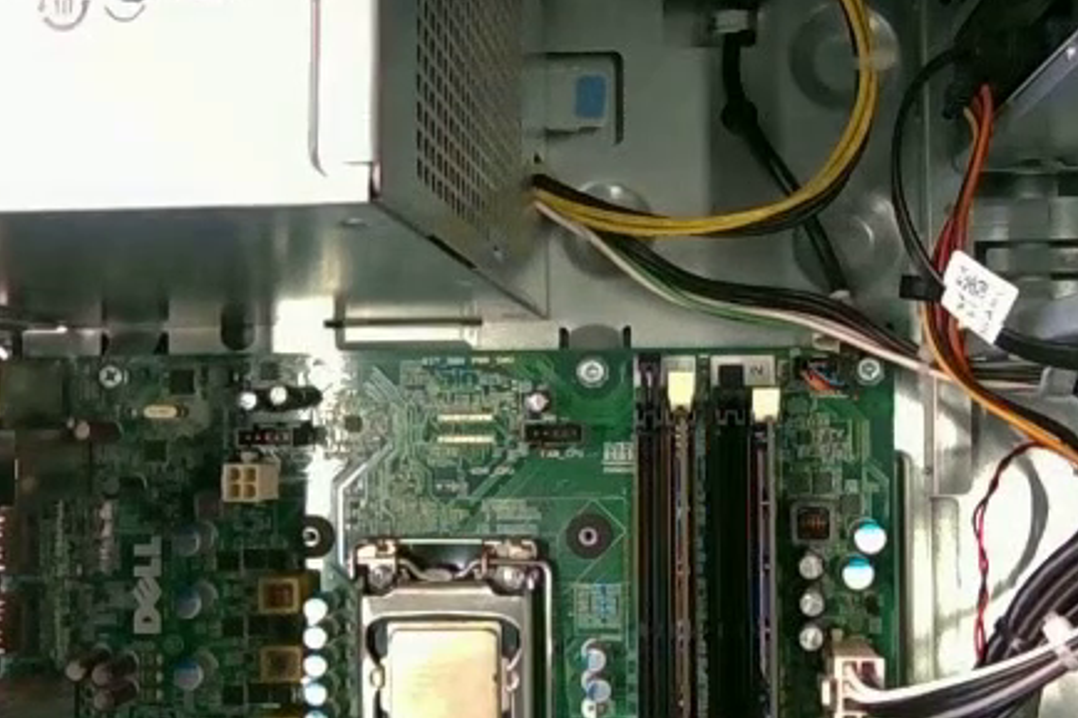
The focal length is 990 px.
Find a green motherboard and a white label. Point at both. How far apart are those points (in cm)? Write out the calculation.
Green motherboard: at (363, 609), depth ≈ 25.7 cm
White label: at (982, 299), depth ≈ 17.7 cm
Gap across the image ≈ 15.2 cm
Depth gap = 25.7 - 17.7 = 8.0 cm
Total distance = √(gap across the image² + depth gap²) = √(15.2² + 8.0²) = 17.2 cm
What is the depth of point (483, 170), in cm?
19.0
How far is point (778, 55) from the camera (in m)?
0.27
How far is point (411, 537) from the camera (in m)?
0.26
